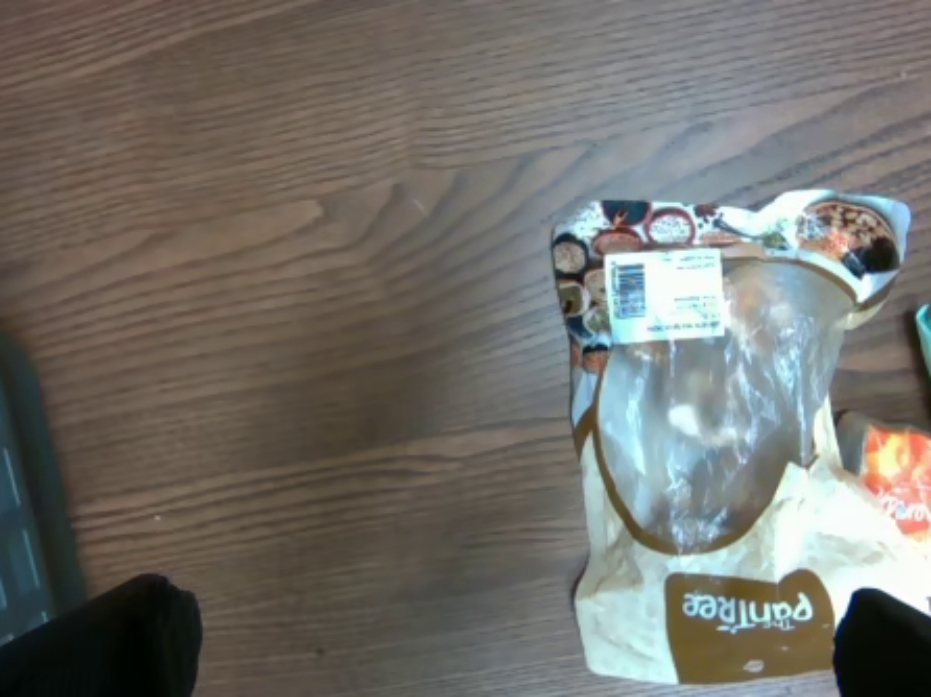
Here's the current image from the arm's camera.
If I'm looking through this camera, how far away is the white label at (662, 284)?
0.286 m
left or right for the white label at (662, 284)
right
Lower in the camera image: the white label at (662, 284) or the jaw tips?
the jaw tips
